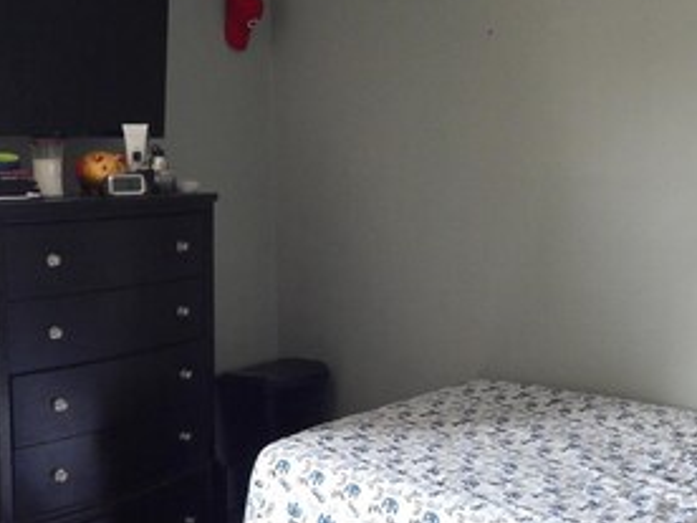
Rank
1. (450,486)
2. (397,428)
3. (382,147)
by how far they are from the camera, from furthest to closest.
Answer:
(382,147), (397,428), (450,486)

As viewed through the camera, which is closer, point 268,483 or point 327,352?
point 268,483

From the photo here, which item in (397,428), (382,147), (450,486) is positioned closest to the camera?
(450,486)

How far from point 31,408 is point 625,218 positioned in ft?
6.60

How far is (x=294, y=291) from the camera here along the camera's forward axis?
4539 mm

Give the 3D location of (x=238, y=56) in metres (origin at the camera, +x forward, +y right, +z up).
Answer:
(4.38, -0.43, 0.79)

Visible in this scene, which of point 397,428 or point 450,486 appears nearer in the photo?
point 450,486

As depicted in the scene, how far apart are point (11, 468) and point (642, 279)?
2100mm

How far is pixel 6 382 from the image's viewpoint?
9.52 feet

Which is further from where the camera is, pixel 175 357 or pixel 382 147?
pixel 382 147

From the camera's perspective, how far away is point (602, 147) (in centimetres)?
382

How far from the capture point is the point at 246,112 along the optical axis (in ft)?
14.5

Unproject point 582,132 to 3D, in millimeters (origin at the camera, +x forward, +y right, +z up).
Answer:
(3850, 768, 424)

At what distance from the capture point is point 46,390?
9.88ft

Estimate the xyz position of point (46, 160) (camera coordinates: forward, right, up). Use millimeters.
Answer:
(3177, -871, 292)

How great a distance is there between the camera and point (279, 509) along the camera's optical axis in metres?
2.99

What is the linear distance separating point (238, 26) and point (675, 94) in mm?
1613

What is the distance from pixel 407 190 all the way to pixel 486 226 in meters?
0.34

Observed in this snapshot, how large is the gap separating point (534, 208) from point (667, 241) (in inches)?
18.6

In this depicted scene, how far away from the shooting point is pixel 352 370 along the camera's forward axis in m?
4.41

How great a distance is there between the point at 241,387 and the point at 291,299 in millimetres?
546

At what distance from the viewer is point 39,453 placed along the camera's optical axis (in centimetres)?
300

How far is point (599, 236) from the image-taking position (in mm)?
3839
